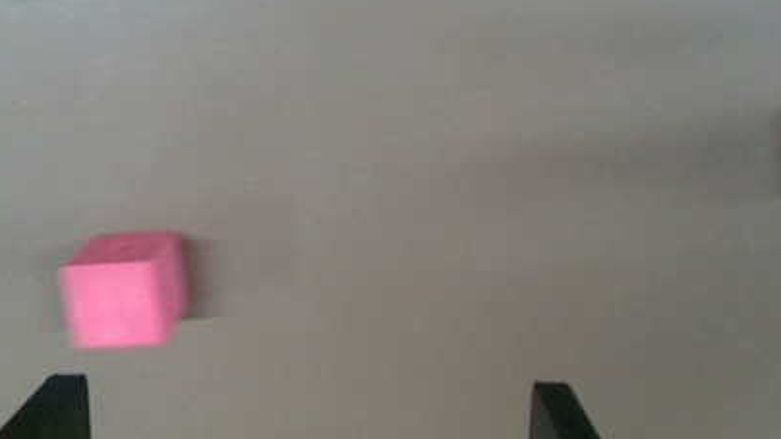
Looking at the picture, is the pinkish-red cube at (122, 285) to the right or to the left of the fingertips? Left.
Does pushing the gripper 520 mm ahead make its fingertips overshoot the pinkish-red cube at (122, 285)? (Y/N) Y.
